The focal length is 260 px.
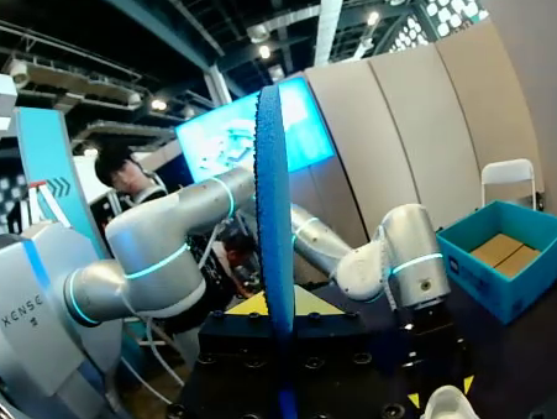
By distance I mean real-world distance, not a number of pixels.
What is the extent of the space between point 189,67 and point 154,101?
123.3 cm

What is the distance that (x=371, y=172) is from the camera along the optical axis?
2.00 metres

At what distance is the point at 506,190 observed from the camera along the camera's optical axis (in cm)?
177.4

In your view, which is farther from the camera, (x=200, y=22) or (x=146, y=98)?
(x=146, y=98)

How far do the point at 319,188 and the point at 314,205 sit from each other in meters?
0.14

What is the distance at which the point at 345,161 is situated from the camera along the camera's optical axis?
1.93m

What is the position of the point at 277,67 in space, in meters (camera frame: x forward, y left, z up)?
(6.631, 0.056, 4.031)

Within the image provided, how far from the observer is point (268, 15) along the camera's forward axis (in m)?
4.35

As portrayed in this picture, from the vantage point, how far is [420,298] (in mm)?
368

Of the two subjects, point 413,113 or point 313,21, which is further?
point 313,21

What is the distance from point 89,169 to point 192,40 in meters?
3.83

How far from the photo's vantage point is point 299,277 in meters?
2.21

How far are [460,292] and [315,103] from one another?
1584mm

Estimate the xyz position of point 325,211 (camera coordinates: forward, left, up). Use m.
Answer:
(2.016, -0.366, -0.021)

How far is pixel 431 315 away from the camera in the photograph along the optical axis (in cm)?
35.3

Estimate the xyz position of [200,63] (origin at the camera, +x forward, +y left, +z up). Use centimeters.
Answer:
(501.4, 178.5, 324.6)

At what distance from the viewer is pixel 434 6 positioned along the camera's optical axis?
11.786 ft

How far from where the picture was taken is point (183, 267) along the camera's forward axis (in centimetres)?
38.1

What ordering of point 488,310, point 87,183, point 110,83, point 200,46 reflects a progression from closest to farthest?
point 488,310 → point 87,183 → point 110,83 → point 200,46

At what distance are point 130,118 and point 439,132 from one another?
260.54 inches

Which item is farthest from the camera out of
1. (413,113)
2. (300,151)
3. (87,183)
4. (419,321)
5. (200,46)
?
(200,46)

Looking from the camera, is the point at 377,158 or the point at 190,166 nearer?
the point at 190,166

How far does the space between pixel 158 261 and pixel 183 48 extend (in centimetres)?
545.0
